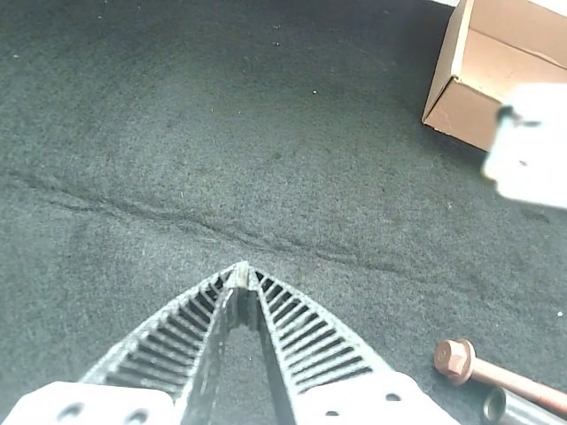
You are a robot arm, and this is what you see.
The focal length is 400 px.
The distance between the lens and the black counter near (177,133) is 28 centimetres.
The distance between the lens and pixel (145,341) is 9 centimetres.
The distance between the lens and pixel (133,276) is 23 centimetres.
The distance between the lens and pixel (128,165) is 26 centimetres.
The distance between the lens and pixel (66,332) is 21 centimetres.
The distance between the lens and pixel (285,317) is 10 centimetres.
